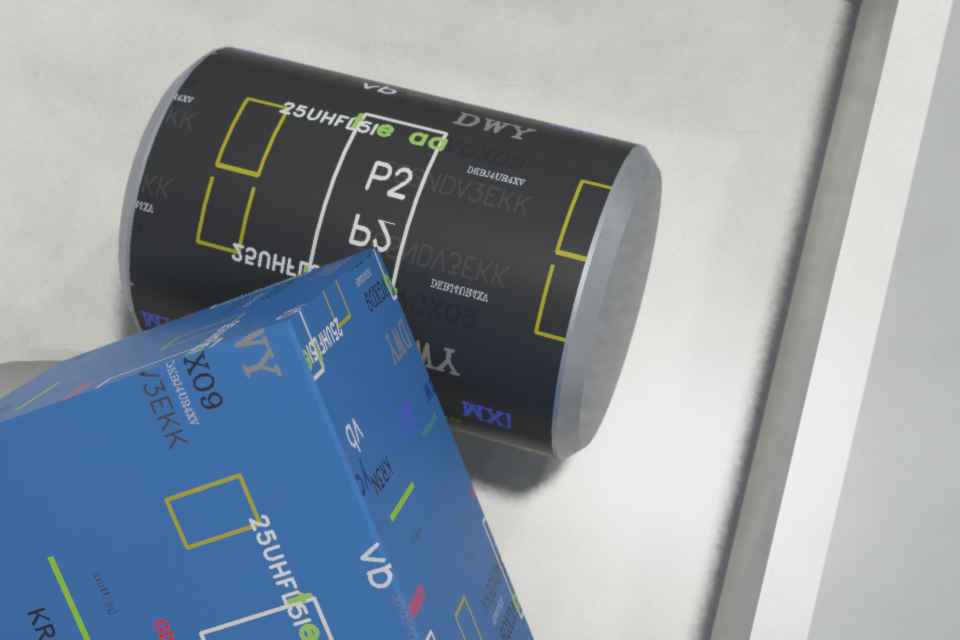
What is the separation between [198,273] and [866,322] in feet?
0.487

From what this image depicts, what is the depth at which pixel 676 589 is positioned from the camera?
43.1cm

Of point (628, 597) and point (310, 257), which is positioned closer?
point (310, 257)

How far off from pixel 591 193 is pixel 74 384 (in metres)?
0.114

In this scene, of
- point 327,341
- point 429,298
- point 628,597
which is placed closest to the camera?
point 327,341

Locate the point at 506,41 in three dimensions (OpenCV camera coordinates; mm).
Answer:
(7, -77, 457)

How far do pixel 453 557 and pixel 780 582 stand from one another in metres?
0.078

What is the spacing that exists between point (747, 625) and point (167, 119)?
170mm

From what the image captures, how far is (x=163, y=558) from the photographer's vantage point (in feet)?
0.982

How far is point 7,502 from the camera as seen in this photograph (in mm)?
302

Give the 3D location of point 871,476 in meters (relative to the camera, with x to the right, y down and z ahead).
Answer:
(0.103, 0.041, 0.438)

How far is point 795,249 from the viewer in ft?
1.460

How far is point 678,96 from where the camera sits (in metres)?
0.453

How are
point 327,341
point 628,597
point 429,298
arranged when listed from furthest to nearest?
point 628,597, point 429,298, point 327,341

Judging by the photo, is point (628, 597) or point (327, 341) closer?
point (327, 341)

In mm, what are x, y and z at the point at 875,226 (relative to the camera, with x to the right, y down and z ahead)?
(89, -21, 372)

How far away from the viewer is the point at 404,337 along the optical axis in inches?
13.62

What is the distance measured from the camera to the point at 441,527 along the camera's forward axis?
32.7 centimetres

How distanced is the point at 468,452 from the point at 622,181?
4.41 inches

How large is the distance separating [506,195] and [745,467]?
0.411ft

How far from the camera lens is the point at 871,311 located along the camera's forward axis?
36.9 cm

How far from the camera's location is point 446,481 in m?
0.341

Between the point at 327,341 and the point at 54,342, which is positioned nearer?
the point at 327,341
